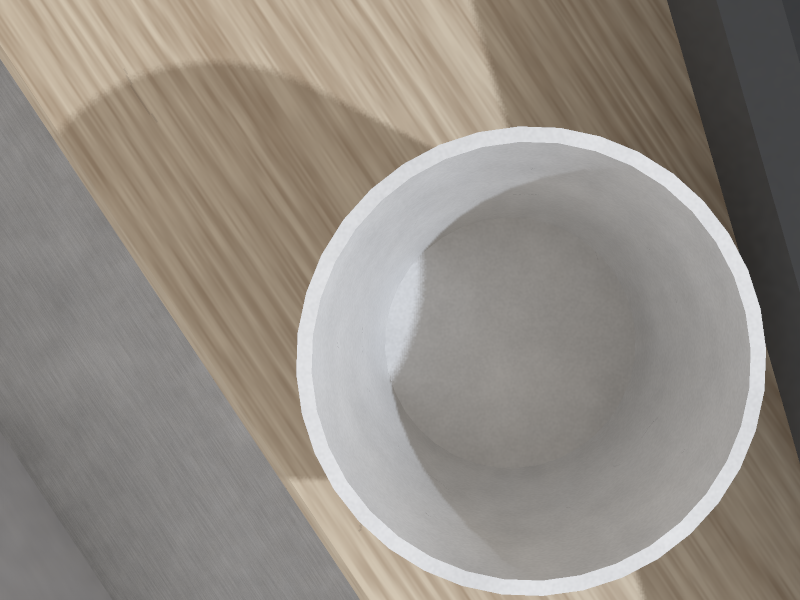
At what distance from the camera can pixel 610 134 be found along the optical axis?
23.06 inches

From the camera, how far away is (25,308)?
57.79 inches

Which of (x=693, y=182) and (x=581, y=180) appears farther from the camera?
(x=693, y=182)

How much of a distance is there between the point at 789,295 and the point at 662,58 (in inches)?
3.27

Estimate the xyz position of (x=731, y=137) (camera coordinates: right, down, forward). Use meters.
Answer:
(0.072, -0.035, 0.545)

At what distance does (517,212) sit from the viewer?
57.4 cm

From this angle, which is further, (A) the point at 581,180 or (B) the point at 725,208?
(B) the point at 725,208

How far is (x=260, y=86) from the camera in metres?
0.586

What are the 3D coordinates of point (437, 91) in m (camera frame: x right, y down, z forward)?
(0.009, -0.049, 0.586)

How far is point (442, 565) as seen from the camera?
49.0 cm

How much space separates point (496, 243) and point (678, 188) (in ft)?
0.325

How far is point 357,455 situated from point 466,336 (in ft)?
0.260

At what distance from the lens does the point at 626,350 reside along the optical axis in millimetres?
583

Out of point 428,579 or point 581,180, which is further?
point 428,579

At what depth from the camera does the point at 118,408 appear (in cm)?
146.9

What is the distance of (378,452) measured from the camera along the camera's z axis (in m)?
0.531

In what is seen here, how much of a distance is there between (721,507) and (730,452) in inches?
3.94
